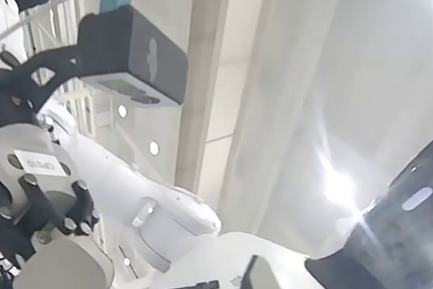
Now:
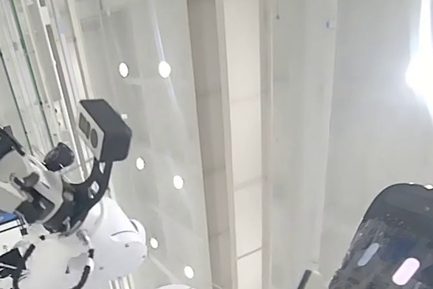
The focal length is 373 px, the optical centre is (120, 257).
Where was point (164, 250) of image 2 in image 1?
[132, 121]
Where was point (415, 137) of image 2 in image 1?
[418, 44]
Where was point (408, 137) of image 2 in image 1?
[411, 42]
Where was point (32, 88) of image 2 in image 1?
out of view
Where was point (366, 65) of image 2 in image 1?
out of view
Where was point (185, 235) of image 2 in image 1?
[158, 109]
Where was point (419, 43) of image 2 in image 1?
out of view
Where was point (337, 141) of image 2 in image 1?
[339, 29]
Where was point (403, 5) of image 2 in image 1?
out of view
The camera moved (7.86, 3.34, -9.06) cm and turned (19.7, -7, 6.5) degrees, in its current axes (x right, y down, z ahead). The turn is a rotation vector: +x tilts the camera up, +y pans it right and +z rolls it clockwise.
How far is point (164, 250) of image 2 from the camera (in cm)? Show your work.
In image 1: (132, 121)
Lens distortion: small
Corrected for the turn = (132, 121) rotated by (-19.7, 7, -6.5) degrees = (169, 251)
Shift in x = 169 - 164 = 5 px, too small to triangulate
Depth ~ 704.8 cm
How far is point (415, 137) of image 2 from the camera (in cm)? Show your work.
In image 1: (418, 44)
Lens distortion: too large to triangulate
Depth ~ 336.3 cm
